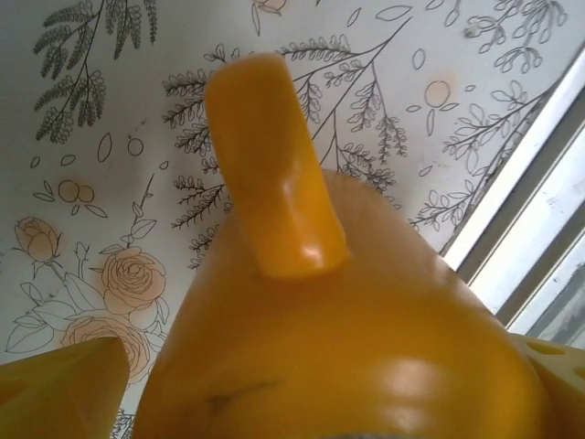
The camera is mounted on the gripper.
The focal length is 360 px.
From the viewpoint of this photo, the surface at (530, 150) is 134 mm away.
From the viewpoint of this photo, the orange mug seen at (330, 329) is 50 mm away.
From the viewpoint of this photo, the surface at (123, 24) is 115 mm away.
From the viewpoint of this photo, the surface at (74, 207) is 136 mm away.
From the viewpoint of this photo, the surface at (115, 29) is 116 mm away.
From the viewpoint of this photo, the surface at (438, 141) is 131 mm away.
